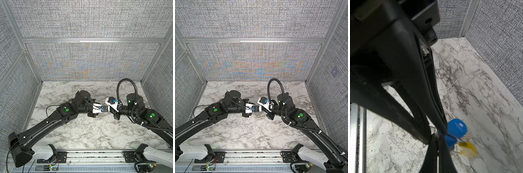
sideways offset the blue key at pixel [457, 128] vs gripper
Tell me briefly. Best guess: 25 mm to the right.
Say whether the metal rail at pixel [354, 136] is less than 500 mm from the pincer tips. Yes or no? Yes.
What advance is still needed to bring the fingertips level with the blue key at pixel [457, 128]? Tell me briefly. Roughly 25 mm ahead of the tips.
